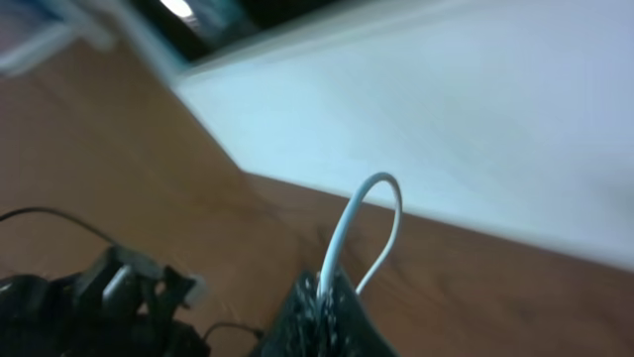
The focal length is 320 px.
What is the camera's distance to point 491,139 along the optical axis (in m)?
0.378

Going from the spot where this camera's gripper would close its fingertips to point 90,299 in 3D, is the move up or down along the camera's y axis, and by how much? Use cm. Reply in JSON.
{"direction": "down", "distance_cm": 9.5}

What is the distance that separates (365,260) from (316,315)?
0.542 metres

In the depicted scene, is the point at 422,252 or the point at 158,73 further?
the point at 158,73

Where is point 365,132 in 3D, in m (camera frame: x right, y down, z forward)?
(0.084, -0.073, 0.529)

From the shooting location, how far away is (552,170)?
35.5cm

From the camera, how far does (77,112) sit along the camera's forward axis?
0.819m

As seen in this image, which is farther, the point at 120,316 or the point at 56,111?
the point at 56,111

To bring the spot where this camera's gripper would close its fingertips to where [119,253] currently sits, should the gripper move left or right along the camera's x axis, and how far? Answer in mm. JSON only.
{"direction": "left", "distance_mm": 221}

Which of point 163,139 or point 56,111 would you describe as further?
point 163,139

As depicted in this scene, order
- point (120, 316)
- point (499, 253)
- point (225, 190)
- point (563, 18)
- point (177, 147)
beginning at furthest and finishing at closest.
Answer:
point (225, 190) → point (177, 147) → point (499, 253) → point (120, 316) → point (563, 18)

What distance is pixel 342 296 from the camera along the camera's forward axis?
0.238 ft

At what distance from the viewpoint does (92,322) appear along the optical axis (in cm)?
33.8

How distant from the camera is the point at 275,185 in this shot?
94.6cm

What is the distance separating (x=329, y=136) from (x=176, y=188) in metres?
0.617

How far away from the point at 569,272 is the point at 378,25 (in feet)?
1.287

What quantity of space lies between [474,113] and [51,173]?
3.148 feet

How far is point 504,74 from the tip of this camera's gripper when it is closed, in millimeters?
321

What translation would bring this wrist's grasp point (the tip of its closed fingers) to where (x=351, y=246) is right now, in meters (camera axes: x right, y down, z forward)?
(0.073, 0.101, 0.535)

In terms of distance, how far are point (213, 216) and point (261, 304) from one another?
1.434 ft

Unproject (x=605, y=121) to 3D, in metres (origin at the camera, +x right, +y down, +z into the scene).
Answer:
(0.262, -0.050, 0.286)

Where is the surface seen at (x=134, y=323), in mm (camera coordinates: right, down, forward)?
(-211, 172, 374)

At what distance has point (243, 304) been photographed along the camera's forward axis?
2.176ft

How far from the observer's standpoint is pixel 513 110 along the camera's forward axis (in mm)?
336

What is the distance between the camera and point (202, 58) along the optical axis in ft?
2.545

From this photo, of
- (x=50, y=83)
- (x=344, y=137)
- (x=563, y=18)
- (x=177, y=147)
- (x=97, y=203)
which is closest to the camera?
(x=563, y=18)

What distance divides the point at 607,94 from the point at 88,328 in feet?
1.781
